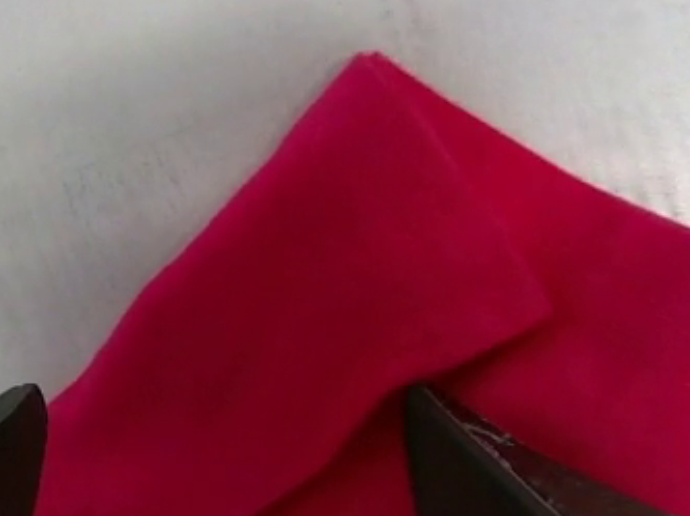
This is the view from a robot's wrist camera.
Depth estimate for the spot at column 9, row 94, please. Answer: Approximately 167 millimeters
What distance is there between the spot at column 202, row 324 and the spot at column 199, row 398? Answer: Approximately 15 millimeters
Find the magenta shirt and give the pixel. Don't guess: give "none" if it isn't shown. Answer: column 353, row 425
